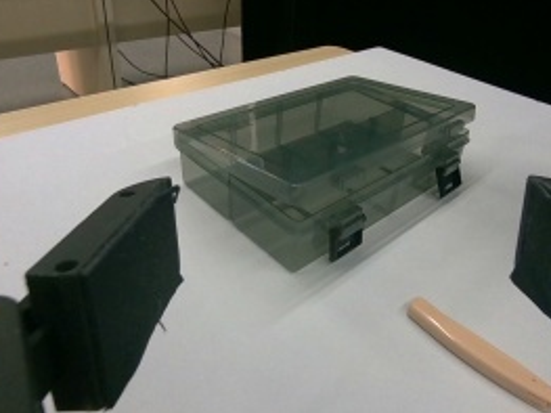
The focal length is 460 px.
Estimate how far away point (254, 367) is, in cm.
21.7
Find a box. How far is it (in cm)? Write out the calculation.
Location: (306, 162)
Endpoints: (210, 204), (468, 132)
Size in the image = sqrt((468 - 210)^2 + (204 - 132)^2) = 268 px
Physical size: about 20.6 cm
Distance = focal length * physical size / size in the image = 460 * 20.6 / 268 = 35.4 cm
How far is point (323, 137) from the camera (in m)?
0.429
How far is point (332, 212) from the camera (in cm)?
26.8
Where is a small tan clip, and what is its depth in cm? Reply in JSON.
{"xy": [476, 353], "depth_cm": 22.7}
